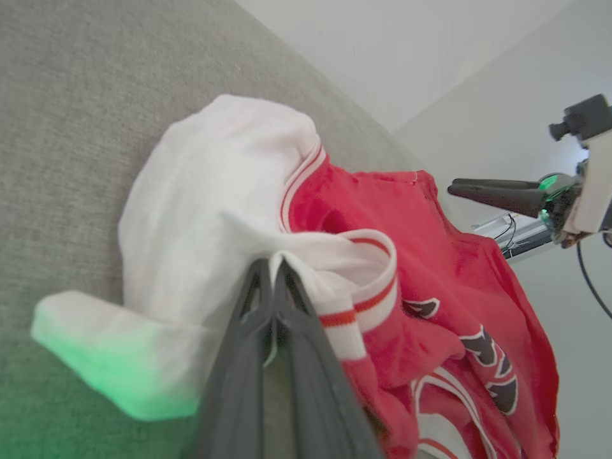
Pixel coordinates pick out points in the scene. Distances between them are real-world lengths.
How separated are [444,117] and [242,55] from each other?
76.0 cm

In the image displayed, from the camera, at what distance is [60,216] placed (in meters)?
0.09

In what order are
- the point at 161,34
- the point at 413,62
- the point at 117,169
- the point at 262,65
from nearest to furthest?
the point at 117,169 < the point at 161,34 < the point at 262,65 < the point at 413,62

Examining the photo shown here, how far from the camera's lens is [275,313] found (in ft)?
0.24

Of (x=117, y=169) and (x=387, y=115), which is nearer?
(x=117, y=169)

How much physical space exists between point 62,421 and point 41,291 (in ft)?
0.11

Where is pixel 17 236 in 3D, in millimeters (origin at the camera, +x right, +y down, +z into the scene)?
(-78, 2, 76)

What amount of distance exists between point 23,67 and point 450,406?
0.881 ft

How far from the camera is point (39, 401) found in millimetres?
70

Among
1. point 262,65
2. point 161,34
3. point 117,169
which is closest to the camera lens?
point 117,169

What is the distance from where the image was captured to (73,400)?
2.97 inches

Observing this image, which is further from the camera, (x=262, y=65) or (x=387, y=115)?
(x=387, y=115)

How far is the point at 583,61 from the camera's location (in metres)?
0.75

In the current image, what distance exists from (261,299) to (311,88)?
8.79 inches

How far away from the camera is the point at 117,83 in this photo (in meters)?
0.12

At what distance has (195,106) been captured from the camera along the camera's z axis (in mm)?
143

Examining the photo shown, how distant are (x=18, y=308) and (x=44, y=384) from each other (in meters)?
0.02

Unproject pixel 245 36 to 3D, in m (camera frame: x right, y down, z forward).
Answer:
(-0.043, -0.137, 0.215)

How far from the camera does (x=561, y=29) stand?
0.66 metres

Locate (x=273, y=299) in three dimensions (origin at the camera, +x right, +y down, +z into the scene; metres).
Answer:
(-0.008, 0.017, 0.078)

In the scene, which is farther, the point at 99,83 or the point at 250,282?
the point at 99,83

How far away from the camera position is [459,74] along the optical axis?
66.5 cm
